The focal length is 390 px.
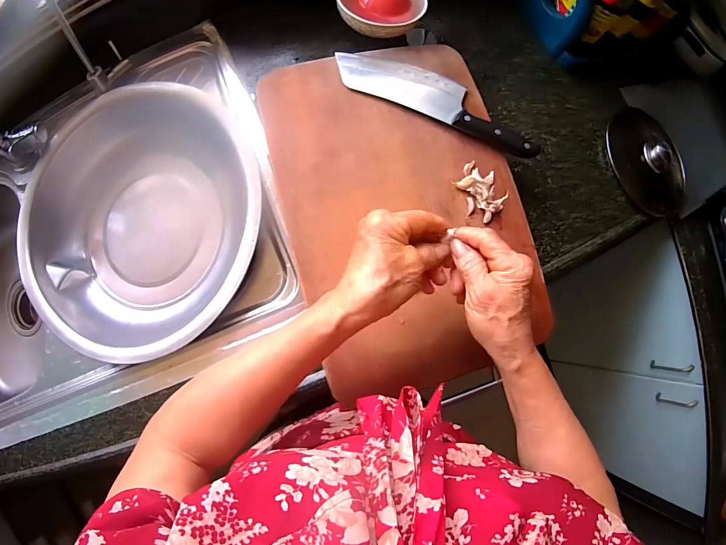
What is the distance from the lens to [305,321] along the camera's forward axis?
11.22 inches

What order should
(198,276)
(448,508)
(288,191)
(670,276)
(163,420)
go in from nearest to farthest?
(448,508)
(163,420)
(288,191)
(198,276)
(670,276)

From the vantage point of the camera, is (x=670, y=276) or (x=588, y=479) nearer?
(x=588, y=479)

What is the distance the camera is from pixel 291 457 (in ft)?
0.653

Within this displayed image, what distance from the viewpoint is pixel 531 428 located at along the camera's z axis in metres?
0.297

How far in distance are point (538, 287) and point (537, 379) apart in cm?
16.0

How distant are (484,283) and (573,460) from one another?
18.3cm

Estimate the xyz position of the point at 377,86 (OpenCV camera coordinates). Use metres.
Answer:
(0.017, -0.217, 0.420)

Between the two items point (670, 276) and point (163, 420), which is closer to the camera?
point (163, 420)

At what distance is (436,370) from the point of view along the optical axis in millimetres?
411

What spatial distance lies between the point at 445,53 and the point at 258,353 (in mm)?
427

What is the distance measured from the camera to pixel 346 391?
393 millimetres

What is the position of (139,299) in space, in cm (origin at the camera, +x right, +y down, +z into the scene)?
(-30.1, 3.7, 46.4)

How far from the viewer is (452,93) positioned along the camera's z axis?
42.9 cm

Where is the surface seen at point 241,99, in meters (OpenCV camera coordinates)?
(-0.152, -0.216, 0.436)

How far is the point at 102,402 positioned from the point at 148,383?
7.8cm

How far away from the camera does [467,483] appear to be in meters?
0.199

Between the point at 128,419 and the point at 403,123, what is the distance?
1.583 feet

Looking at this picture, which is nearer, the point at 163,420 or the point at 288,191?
the point at 163,420

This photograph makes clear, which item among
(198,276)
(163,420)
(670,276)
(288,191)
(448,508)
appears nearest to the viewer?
(448,508)

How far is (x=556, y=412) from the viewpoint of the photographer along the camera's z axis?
11.46 inches

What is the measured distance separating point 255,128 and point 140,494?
1.309 ft

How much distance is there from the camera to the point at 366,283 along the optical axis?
28.0 cm
